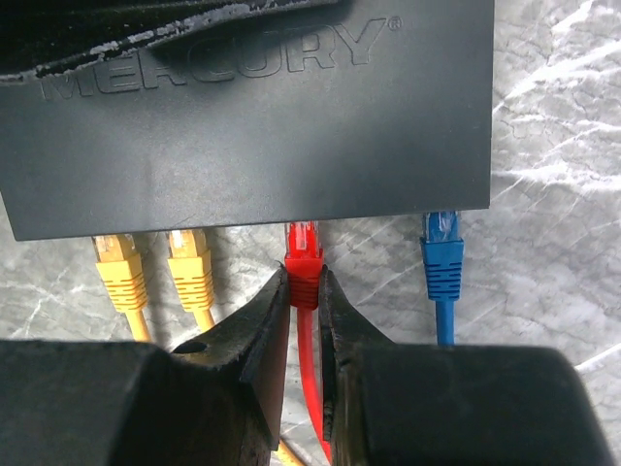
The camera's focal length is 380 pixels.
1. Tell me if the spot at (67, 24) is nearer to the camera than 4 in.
Yes
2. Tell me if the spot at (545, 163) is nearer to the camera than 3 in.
No
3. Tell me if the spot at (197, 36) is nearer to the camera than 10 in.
Yes
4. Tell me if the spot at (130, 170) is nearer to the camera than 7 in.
Yes
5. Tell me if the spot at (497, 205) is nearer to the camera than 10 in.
Yes
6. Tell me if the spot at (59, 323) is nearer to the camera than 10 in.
Yes
